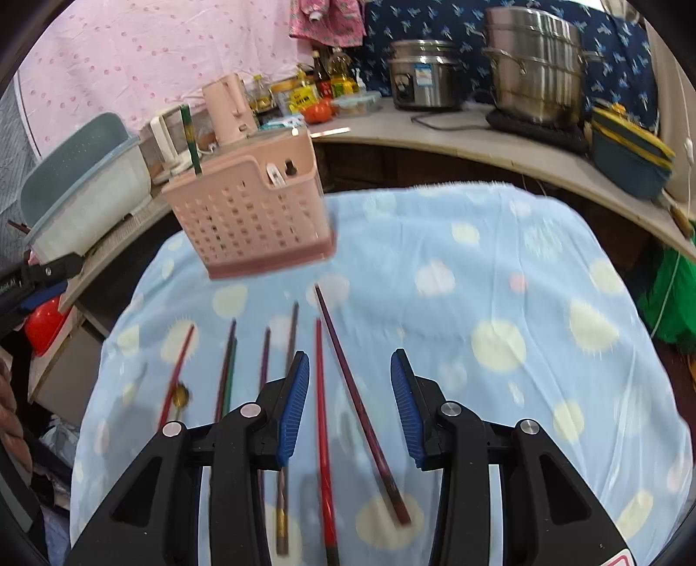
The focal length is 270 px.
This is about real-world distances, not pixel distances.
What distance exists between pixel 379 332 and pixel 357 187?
74.6cm

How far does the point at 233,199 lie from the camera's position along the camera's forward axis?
261 millimetres

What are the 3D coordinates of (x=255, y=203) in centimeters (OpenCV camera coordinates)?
(-10.2, -9.6, 26.7)

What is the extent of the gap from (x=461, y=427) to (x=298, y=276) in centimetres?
26.3

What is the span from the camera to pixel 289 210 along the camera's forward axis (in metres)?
0.280

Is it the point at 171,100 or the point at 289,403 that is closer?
the point at 289,403

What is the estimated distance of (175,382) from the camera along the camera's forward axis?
23.7 cm

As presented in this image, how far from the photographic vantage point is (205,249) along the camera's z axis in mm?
312

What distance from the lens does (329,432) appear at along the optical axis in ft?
0.609

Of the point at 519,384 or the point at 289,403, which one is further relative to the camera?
the point at 519,384

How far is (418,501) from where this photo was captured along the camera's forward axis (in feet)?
0.453

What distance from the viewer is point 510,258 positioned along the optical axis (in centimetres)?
25.3

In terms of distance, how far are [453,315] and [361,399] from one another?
110 millimetres

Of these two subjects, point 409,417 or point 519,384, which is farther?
point 519,384

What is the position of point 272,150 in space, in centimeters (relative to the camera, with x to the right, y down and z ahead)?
(-9.3, -17.0, 28.0)

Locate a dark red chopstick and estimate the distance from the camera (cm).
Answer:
[356,401], 19.9 cm

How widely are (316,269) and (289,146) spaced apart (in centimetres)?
15.2

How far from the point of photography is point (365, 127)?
0.633 metres
